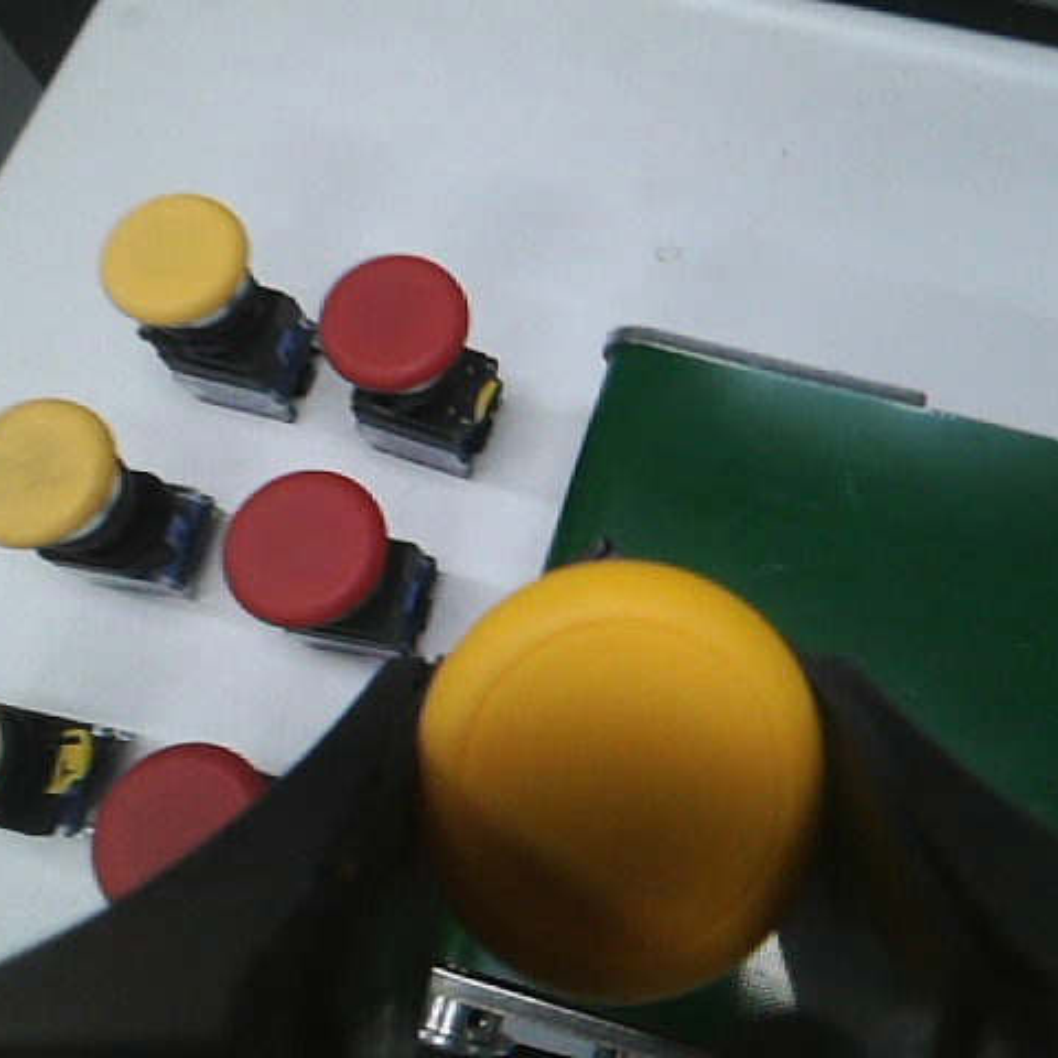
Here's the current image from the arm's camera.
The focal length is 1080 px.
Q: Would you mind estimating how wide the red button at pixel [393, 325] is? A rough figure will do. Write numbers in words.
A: Thirty-seven millimetres
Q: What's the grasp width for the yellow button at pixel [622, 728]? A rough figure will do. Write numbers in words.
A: Thirty-eight millimetres
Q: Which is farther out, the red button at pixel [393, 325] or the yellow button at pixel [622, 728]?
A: The red button
